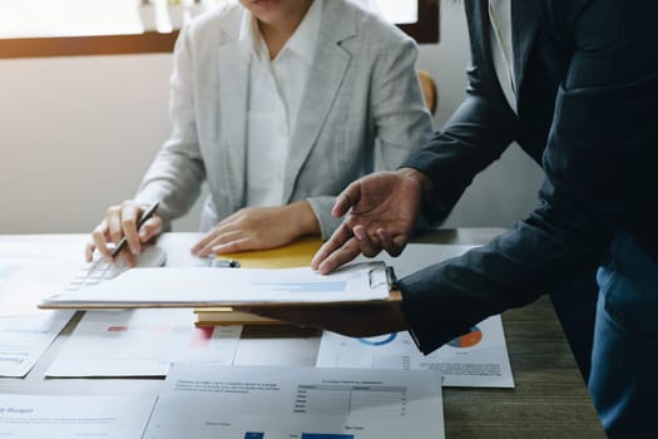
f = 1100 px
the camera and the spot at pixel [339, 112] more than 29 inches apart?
yes
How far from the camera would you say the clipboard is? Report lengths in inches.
around 41.3 inches
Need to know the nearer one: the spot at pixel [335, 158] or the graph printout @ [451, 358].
the graph printout @ [451, 358]
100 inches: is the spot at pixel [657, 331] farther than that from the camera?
no
